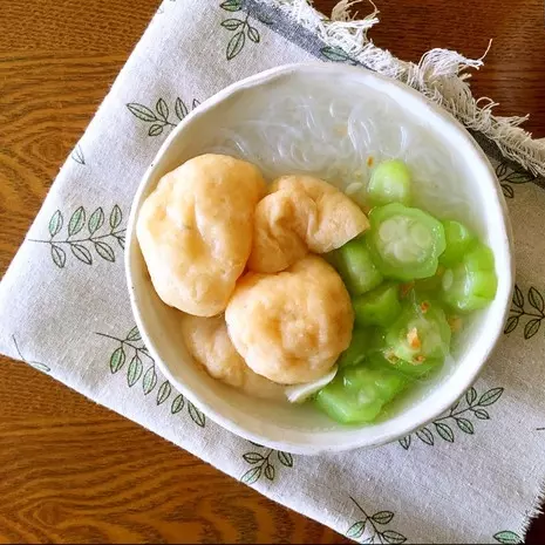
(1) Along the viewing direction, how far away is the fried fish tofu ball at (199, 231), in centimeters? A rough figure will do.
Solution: 46
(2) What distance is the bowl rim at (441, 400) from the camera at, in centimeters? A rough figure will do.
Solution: 49
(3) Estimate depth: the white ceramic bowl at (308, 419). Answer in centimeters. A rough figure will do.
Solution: 50
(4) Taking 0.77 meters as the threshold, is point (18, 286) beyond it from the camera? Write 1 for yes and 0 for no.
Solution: 0
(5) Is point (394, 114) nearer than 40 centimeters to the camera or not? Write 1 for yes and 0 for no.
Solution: 0
